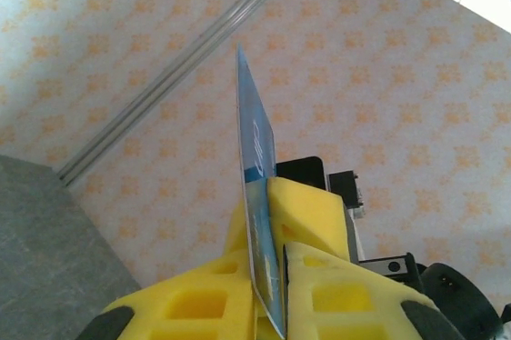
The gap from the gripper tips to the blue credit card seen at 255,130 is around 2 inches.
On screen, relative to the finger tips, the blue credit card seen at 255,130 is higher.
